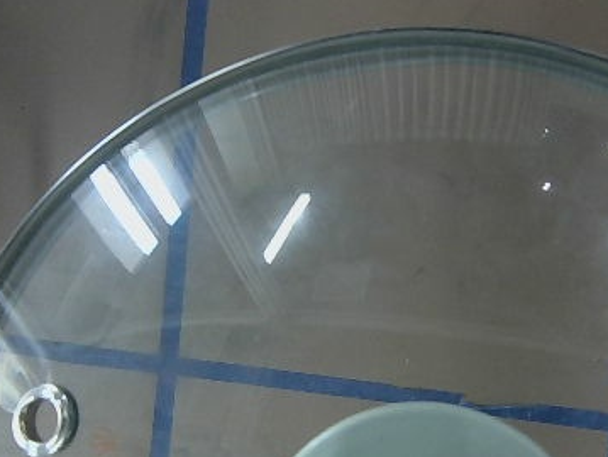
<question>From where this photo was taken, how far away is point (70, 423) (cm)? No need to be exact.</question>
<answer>I'd say 26 cm.</answer>
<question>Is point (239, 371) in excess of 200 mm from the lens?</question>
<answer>Yep.</answer>
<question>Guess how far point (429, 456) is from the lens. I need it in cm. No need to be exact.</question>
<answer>15 cm or so.</answer>
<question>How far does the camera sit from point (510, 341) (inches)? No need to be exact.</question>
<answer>Somewhere near 14 in.</answer>
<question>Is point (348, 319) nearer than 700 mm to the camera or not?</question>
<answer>Yep.</answer>
